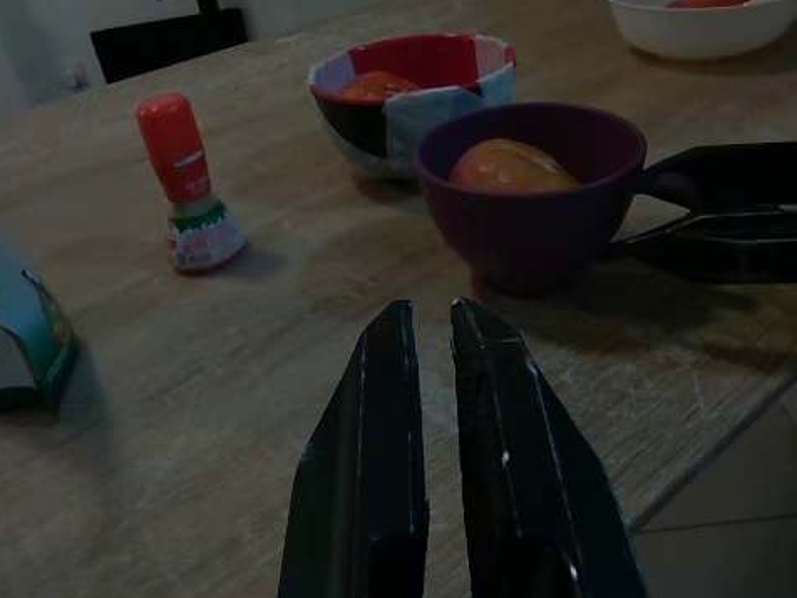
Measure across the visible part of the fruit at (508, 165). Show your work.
Physical size: about 4.8 cm
Edge pixels: (454, 165), (561, 165)
Size in pixels = 561 - 454 = 107 px
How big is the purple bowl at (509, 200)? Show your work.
Physical size: about 8.3 cm
Edge pixels: (427, 200), (630, 200)
Size in pixels = 630 - 427 = 203 px
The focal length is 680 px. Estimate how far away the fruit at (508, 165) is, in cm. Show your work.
Distance = focal length * physical size / size in pixels = 680 * 4.8 / 107 = 30.5 cm
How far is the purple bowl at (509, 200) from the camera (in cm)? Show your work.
Distance = focal length * physical size / size in pixels = 680 * 8.3 / 203 = 27.8 cm
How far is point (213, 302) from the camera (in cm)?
34.3
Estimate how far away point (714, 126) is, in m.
0.441
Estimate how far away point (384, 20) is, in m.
0.809
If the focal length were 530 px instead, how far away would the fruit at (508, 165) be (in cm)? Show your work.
Distance = focal length * physical size / size in pixels = 530 * 4.8 / 107 = 23.8 cm
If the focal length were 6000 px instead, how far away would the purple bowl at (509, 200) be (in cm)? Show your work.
Distance = focal length * physical size / size in pixels = 6000 * 8.3 / 203 = 245.3 cm
